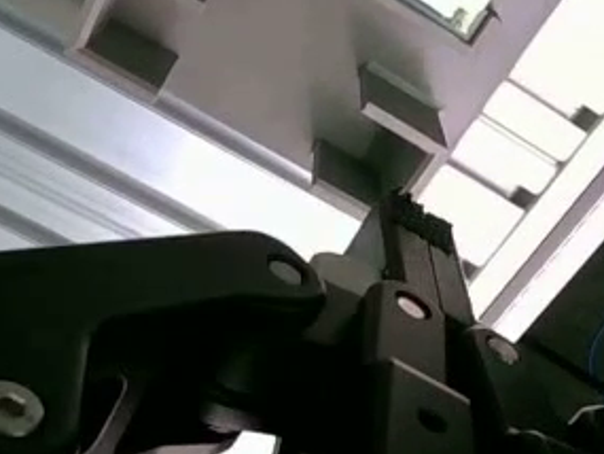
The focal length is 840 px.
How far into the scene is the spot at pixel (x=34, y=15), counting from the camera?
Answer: That's 0.317 m.
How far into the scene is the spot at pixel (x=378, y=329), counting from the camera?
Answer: That's 0.115 m.
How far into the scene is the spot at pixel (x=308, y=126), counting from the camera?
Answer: That's 0.330 m.
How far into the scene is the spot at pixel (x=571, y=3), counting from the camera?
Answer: That's 0.309 m.
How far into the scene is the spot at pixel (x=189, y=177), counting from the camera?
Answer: That's 0.343 m.
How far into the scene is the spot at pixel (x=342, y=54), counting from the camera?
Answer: That's 0.316 m.
